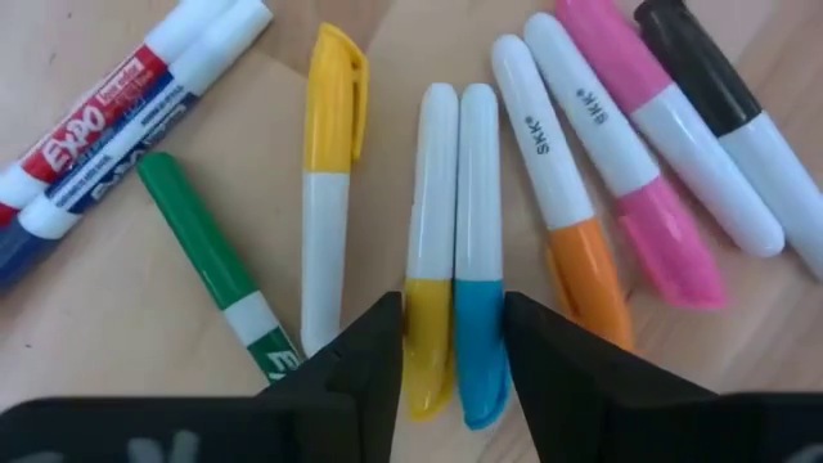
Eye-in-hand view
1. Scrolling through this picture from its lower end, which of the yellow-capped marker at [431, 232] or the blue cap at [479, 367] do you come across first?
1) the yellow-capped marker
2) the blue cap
2) the blue cap
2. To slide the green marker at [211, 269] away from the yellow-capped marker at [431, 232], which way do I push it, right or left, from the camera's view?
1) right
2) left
2) left
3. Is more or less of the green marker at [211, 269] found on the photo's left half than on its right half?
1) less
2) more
2) more
